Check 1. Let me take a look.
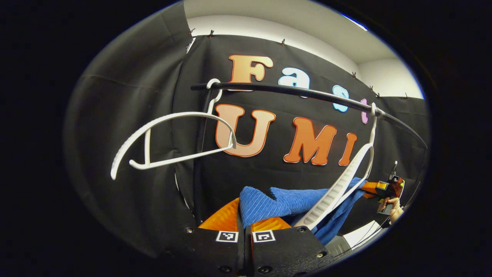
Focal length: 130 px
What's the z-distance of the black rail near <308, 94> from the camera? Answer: Around 7 inches.
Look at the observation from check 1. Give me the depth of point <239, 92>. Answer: Around 26 inches.
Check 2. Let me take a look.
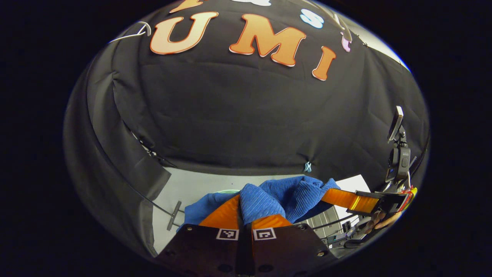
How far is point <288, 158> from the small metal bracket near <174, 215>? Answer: Around 46 inches.
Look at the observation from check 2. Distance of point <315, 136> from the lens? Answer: Around 40 inches.
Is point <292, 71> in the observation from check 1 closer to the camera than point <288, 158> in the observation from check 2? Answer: Yes.
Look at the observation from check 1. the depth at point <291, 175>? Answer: Around 30 inches.
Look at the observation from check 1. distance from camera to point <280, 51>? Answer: Around 25 inches.
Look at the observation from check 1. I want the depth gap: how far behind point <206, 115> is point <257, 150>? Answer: Around 18 inches.
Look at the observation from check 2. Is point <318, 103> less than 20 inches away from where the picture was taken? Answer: No.
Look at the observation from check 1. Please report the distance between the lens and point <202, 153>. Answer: Around 10 inches.
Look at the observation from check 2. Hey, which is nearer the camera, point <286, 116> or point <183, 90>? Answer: Point <183, 90>.
